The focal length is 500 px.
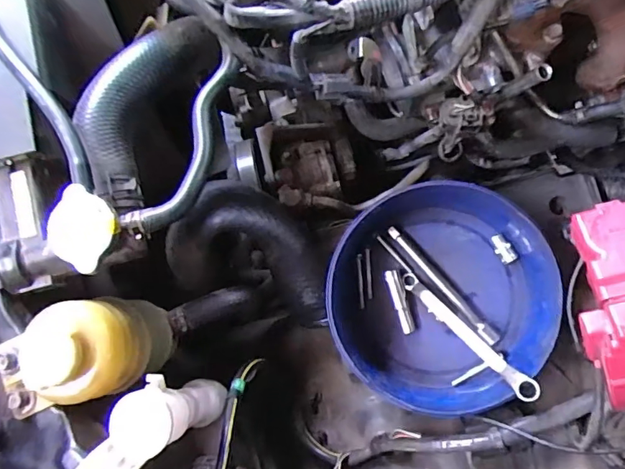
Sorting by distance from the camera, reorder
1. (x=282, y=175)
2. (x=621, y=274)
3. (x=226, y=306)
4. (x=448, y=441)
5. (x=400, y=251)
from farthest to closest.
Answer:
1. (x=282, y=175)
2. (x=400, y=251)
3. (x=226, y=306)
4. (x=448, y=441)
5. (x=621, y=274)

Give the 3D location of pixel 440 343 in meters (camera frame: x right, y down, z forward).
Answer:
(0.130, 0.110, 0.505)

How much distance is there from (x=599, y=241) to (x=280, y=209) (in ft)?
0.887

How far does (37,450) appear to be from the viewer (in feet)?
1.140

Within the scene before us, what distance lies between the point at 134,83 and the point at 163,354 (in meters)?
0.221

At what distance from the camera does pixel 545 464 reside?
1.368ft

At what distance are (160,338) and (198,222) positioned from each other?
102 mm

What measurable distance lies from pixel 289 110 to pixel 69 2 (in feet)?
0.912

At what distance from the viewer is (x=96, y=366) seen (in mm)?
341

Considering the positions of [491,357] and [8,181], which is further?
[491,357]

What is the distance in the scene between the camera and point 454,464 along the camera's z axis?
446 mm

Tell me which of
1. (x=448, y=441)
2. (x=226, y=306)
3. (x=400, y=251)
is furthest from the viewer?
(x=400, y=251)

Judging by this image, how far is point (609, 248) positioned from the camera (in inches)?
12.82

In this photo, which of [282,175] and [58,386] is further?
[282,175]

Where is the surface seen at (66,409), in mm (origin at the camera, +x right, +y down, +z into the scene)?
(-178, 127, 360)

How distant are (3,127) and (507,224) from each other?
439mm

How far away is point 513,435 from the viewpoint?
1.298ft

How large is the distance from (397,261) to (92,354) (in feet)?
0.974

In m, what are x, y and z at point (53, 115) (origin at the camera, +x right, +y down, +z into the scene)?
(-0.179, -0.082, 0.343)

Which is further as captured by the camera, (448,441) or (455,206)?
(455,206)

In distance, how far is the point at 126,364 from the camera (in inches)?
14.26

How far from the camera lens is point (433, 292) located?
1.629 ft

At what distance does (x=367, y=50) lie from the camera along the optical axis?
41.8cm
